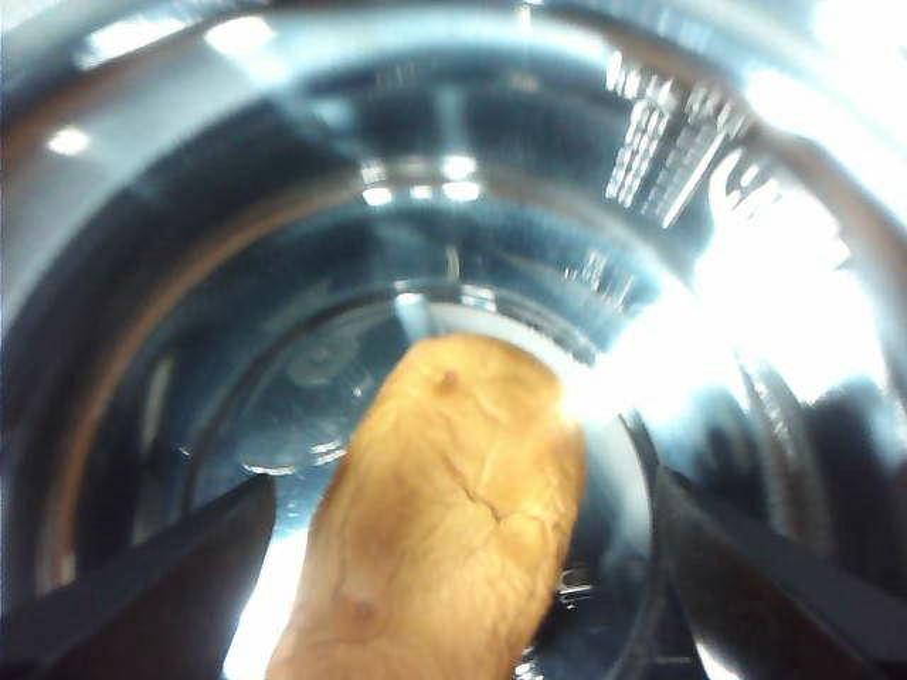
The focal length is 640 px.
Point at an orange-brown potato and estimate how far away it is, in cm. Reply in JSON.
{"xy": [440, 537], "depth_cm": 11.5}
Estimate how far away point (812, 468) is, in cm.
13.9
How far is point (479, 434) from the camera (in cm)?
12.0
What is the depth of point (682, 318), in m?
0.163
